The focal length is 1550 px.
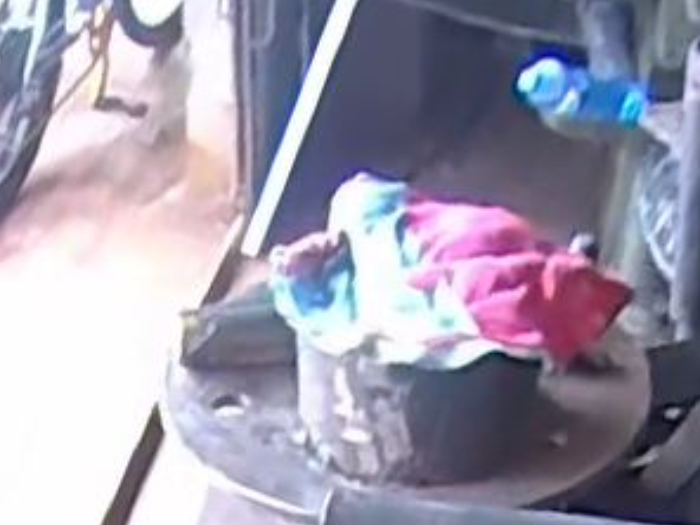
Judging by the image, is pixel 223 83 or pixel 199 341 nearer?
pixel 199 341

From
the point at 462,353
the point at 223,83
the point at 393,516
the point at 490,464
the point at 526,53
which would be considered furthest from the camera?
the point at 223,83

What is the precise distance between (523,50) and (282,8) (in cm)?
45.9

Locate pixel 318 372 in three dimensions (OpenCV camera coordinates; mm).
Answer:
(-14, 48, 673)

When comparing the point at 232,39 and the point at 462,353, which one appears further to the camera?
the point at 232,39

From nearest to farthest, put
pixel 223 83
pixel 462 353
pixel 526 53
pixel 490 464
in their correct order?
pixel 462 353 → pixel 490 464 → pixel 526 53 → pixel 223 83

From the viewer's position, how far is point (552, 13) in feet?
8.369

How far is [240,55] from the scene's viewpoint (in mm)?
2942

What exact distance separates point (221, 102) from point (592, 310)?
2.344m

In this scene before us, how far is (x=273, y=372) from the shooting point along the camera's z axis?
0.777 metres

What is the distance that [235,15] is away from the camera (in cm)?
292.4

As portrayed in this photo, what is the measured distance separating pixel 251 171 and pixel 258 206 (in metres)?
0.082

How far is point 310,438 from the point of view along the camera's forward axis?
71.1cm

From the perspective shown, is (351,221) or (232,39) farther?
(232,39)

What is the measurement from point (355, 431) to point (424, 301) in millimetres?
66

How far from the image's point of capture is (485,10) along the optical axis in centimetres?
268.3

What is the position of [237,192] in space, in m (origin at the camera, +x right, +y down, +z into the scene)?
(-0.208, -0.130, 2.898)

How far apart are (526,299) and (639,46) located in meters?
1.655

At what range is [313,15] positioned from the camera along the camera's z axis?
2.732 m

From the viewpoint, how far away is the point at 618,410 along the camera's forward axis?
744 mm

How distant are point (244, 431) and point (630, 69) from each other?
1.693 meters

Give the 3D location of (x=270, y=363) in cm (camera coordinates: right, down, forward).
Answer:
(-3.9, 5.0, 76.9)

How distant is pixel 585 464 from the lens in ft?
2.374
